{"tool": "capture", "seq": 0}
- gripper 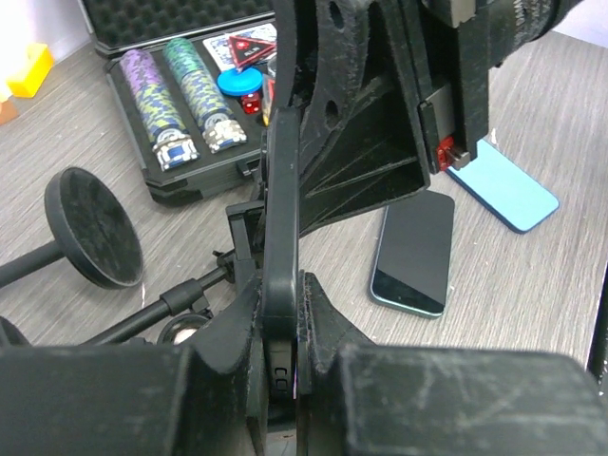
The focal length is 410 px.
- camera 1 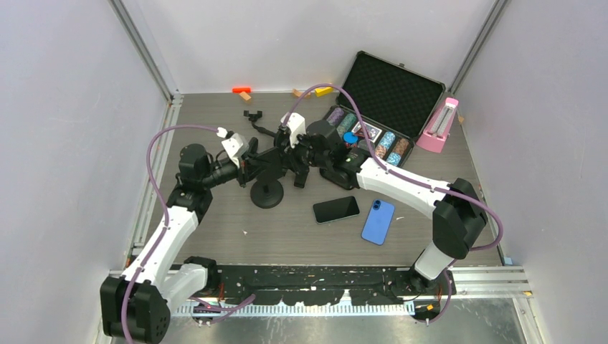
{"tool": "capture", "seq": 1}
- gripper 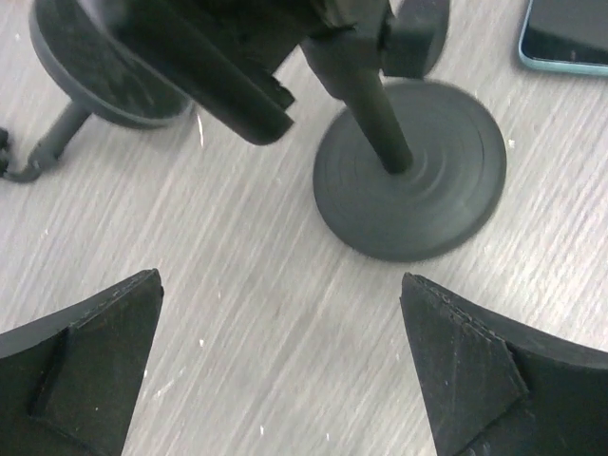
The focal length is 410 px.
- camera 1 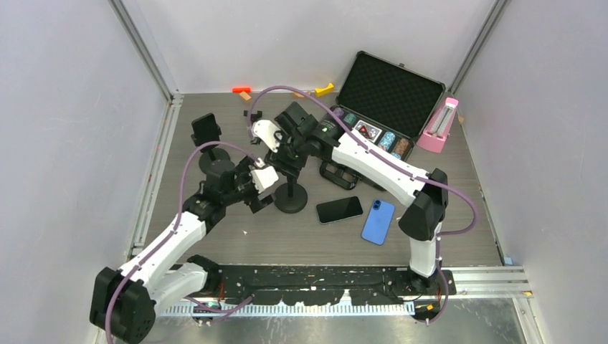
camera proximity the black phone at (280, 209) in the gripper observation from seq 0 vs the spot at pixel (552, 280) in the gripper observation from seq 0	black phone at (280, 209) in the gripper observation from seq 0
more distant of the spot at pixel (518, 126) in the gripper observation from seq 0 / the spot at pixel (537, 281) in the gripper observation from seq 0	spot at pixel (518, 126) in the gripper observation from seq 0
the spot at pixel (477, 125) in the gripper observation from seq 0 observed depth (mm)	153
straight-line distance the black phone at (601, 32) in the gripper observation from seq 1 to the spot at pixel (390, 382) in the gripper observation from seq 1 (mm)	230
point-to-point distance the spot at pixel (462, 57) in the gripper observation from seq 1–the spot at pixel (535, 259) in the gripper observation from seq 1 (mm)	129
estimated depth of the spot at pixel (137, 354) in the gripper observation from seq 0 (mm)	33
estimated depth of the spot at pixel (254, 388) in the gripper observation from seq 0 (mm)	79
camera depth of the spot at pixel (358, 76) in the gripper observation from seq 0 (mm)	119
